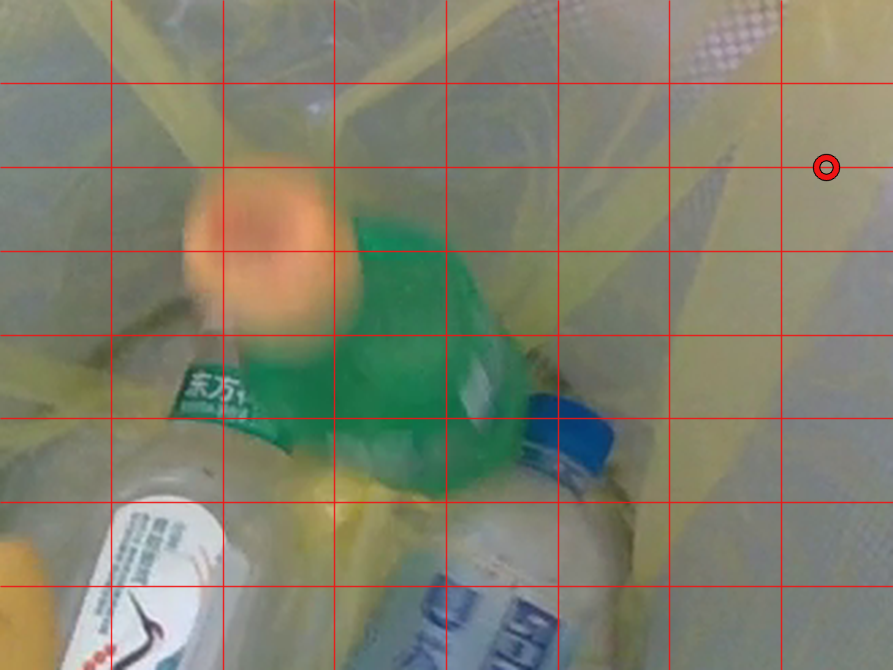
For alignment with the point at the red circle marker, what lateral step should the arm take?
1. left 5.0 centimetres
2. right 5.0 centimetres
2
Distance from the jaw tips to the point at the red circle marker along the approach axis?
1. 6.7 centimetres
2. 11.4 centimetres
2
